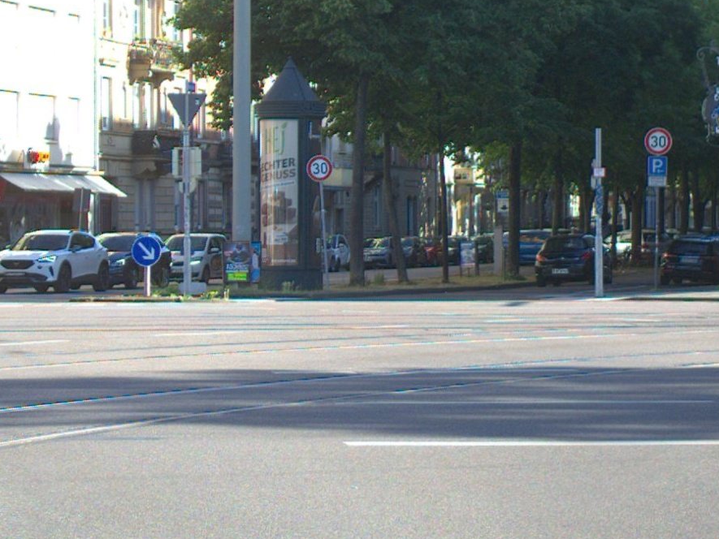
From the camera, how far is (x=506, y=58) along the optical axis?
69672 mm

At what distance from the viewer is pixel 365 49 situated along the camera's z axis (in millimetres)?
67676

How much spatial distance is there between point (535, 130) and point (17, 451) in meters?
63.4

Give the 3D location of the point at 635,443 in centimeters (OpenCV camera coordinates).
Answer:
(172, 108, 1741)

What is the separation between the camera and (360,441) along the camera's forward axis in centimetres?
1723

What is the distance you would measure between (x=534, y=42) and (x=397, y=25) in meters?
8.72

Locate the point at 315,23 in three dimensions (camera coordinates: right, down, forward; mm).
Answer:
(-1078, -6014, 68264)

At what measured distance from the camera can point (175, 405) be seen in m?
19.7

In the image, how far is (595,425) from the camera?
61.0ft

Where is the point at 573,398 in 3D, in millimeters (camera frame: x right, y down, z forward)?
(1594, 961, 20930)

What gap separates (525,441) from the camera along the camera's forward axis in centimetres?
1751

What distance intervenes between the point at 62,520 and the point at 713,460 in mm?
4826

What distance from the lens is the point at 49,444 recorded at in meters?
16.8

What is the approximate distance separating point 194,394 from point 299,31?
1906 inches

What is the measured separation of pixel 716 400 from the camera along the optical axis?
20791 millimetres

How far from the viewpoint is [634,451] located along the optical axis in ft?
54.5
